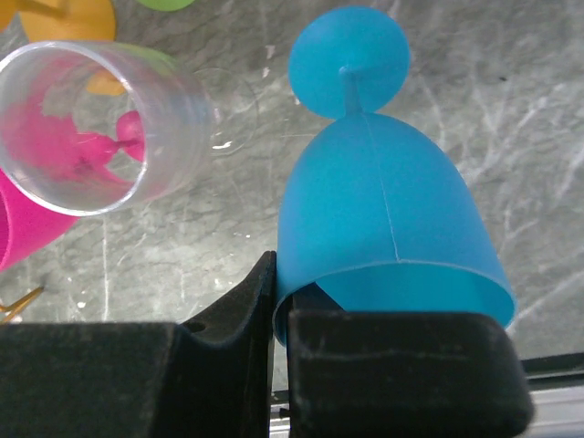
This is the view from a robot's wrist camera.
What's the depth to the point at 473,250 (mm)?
98 mm
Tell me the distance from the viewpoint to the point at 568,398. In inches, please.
14.1 in
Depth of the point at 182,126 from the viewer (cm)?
14.0 cm
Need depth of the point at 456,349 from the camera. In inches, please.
1.2 in
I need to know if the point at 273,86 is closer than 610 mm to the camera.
yes
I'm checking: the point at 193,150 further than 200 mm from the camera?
no
